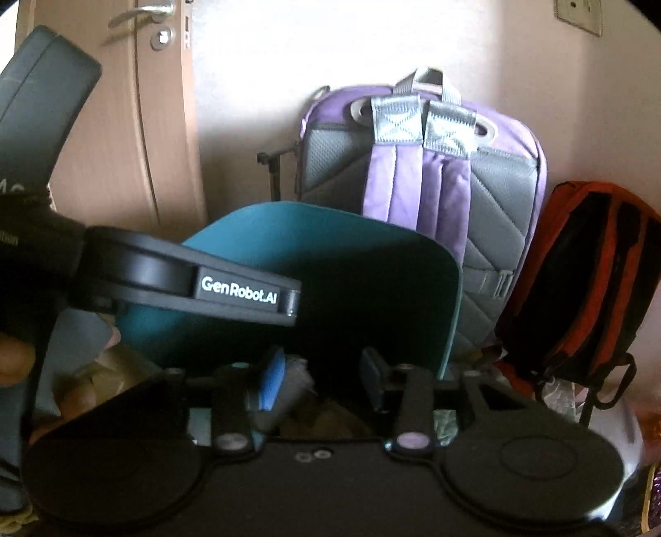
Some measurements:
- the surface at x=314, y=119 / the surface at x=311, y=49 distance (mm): 257
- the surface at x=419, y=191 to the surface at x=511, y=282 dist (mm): 180
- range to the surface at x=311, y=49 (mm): 436
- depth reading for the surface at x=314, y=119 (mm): 317
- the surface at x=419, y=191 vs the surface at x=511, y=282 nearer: surface at x=419, y=191
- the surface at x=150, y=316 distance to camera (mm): 215
